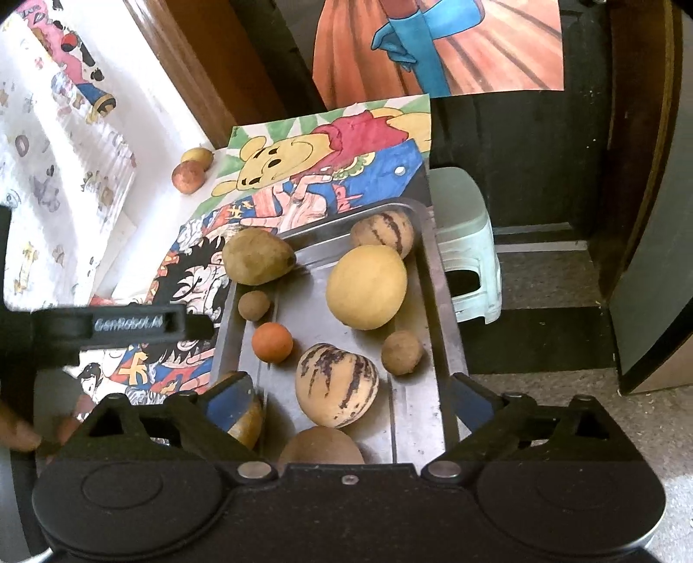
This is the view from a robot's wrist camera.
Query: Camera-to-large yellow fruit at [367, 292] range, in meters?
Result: 0.213 m
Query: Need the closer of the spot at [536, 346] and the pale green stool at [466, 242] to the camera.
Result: the pale green stool at [466, 242]
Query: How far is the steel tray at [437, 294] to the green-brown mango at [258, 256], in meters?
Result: 0.160 m
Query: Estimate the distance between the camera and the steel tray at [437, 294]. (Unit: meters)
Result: 0.223 m
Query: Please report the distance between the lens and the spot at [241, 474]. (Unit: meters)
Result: 0.053 m
